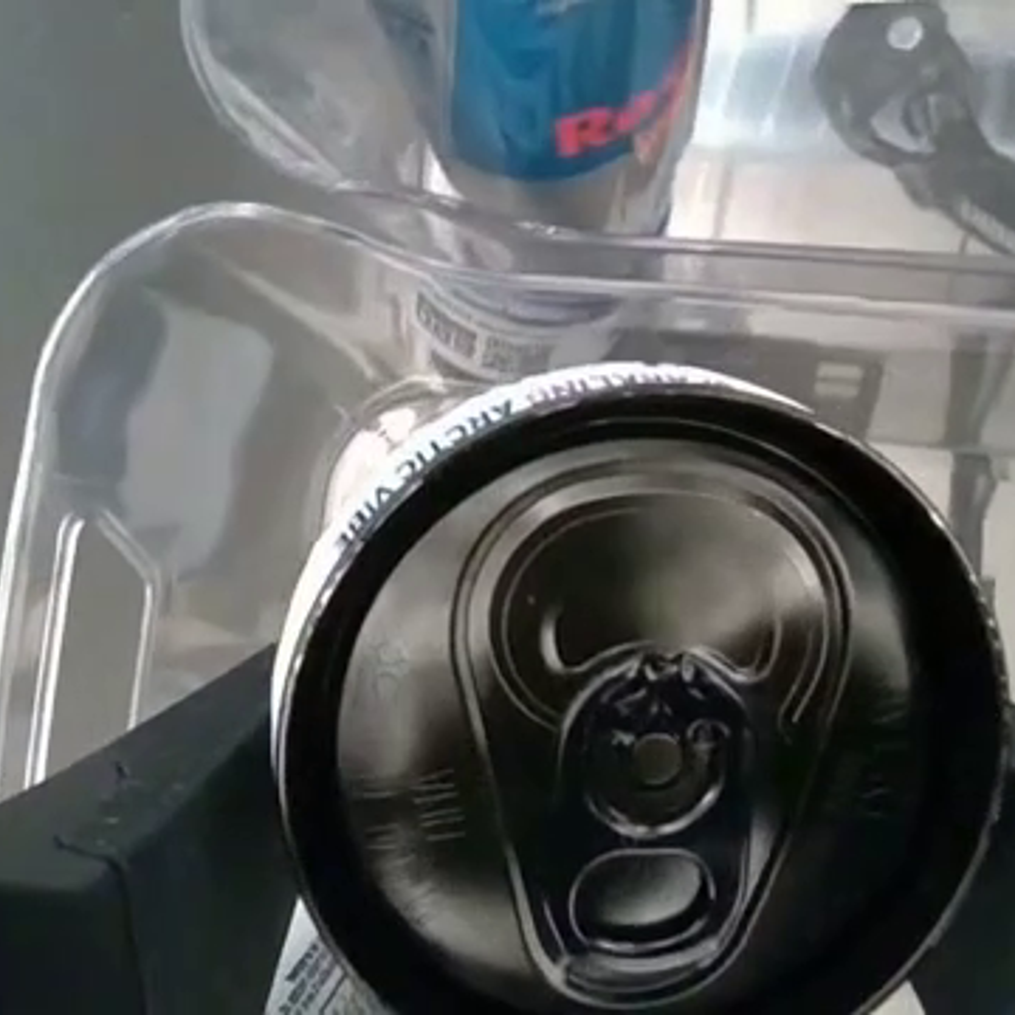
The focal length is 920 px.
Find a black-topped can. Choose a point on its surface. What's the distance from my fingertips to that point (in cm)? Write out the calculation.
Where the fingertips would meet: pixel (592, 676), depth: about 11.0 cm
Black-topped can: pixel (641, 675), depth: about 6.9 cm
Forward = object depth - fingertip depth = 6.9 - 11.0 = -4.1 cm
Right of the fingertips: about 0.0 cm
Down from the fingertips: about -0.7 cm
Total distance = sqrt(forward^2 + right^2 + down^2) = sqrt((-4.1)^2 + 0.0^2 + (-0.7)^2) = 4.2 cm
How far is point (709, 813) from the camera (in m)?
0.071
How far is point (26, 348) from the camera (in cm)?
25.7
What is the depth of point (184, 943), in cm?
6.7
